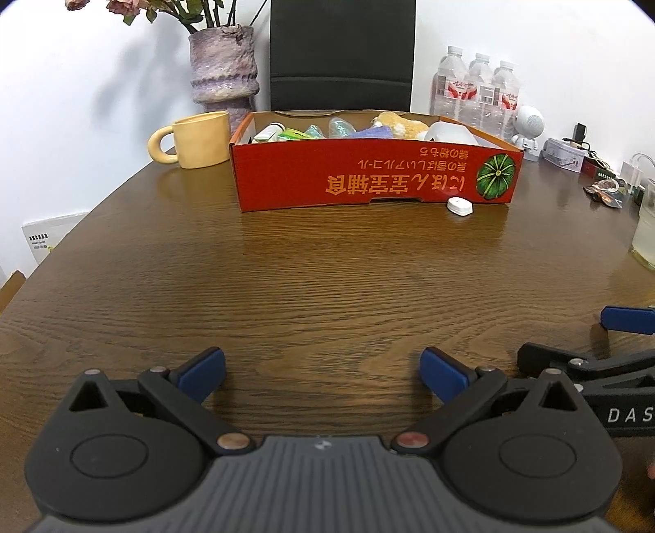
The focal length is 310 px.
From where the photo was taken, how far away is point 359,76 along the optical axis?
452 millimetres

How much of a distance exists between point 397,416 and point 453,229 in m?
0.199

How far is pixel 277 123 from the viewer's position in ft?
1.320

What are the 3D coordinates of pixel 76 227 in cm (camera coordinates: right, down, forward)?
(-31.9, -6.3, 29.3)

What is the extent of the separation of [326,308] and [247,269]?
7.0 cm

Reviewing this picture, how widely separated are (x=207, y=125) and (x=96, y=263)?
0.873ft

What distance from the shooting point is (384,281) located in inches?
8.29

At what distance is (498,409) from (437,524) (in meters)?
0.058

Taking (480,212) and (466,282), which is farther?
(480,212)

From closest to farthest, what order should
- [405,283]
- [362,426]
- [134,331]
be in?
1. [362,426]
2. [134,331]
3. [405,283]

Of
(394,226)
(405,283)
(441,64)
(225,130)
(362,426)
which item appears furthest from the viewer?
(441,64)

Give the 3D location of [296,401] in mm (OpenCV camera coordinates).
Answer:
(-14, 60, 139)

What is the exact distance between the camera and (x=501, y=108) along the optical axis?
1.735 feet

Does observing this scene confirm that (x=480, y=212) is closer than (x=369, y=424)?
No

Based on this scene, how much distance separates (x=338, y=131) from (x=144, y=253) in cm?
31.4

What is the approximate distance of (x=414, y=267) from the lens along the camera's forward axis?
223 mm

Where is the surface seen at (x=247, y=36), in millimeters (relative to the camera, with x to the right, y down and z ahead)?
(-140, -432, 414)

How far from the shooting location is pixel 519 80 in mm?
516

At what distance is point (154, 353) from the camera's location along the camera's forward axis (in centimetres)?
15.7

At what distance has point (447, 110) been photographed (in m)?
0.547

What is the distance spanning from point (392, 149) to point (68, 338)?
0.317m

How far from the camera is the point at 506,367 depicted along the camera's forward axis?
0.491 feet

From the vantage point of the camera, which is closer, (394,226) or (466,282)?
(466,282)
